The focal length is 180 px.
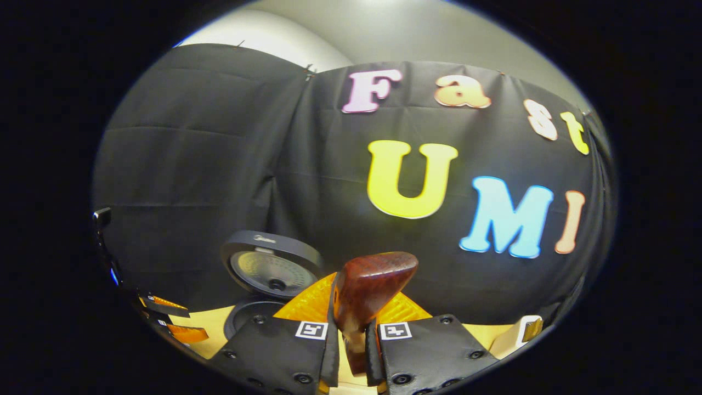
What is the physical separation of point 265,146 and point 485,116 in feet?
3.71

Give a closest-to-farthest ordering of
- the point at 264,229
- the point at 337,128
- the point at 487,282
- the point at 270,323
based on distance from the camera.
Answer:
the point at 270,323
the point at 487,282
the point at 337,128
the point at 264,229

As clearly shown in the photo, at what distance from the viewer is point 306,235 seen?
852 mm

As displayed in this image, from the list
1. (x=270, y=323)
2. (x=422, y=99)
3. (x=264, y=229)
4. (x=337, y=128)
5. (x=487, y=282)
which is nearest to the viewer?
(x=270, y=323)

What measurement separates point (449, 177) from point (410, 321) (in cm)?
59.5

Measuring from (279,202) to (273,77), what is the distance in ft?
3.34

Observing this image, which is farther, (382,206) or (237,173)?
(237,173)

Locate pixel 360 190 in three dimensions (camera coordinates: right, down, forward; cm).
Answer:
(3.3, -5.3, 69.9)

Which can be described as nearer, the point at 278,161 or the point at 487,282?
the point at 487,282

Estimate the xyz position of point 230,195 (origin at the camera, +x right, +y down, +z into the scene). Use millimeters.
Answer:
(-737, -42, 870)

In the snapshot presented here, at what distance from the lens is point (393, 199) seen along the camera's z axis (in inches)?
24.62

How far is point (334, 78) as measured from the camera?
798 millimetres

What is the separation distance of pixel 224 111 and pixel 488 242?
61.12 inches

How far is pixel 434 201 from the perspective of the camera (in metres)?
0.56

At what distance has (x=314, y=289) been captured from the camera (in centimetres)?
10.9

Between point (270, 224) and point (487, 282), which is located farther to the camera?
point (270, 224)

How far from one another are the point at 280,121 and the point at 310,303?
1069 mm

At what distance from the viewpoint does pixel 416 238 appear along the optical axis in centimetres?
59.3

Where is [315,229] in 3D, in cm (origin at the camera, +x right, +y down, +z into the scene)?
(-17.3, 14.9, 80.3)

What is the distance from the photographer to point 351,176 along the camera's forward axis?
72.4 cm

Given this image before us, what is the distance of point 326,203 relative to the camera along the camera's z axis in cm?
77.3

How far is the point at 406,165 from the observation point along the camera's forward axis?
2.017 ft

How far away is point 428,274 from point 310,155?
812 mm
